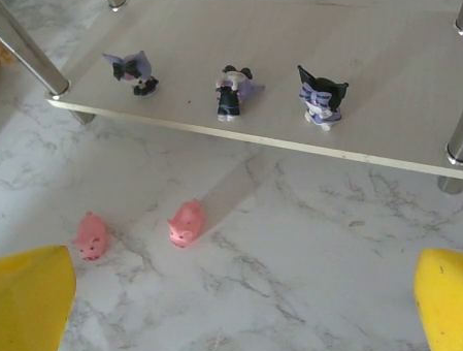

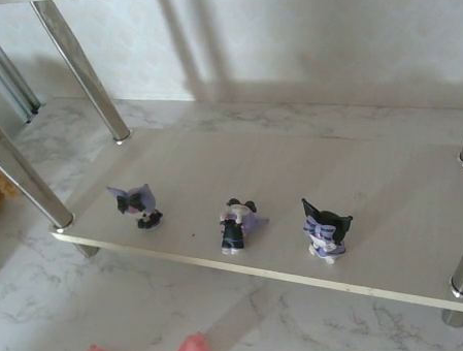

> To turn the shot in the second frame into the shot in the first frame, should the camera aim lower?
Yes.
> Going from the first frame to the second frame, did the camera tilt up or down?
Up.
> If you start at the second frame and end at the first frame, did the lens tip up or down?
Down.
